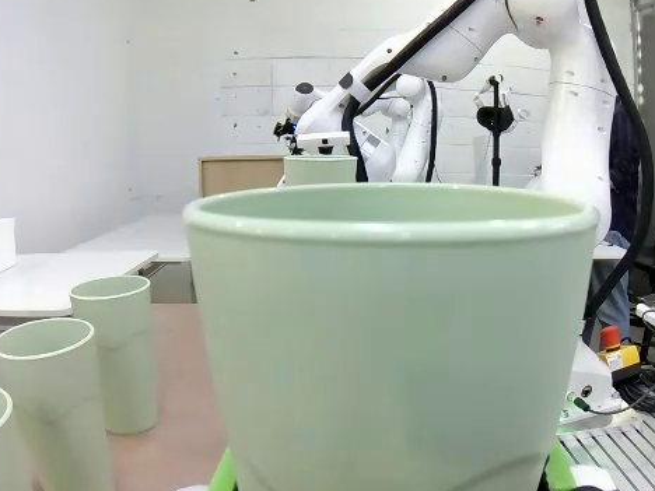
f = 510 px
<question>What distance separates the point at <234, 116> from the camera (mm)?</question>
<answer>3336 mm</answer>
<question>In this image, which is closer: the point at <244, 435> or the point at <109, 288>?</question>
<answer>the point at <244, 435></answer>
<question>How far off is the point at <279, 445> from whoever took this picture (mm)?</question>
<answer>78 mm</answer>
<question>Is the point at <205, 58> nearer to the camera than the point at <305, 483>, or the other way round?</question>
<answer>the point at <305, 483></answer>
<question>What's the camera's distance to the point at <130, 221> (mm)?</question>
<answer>3165 mm</answer>
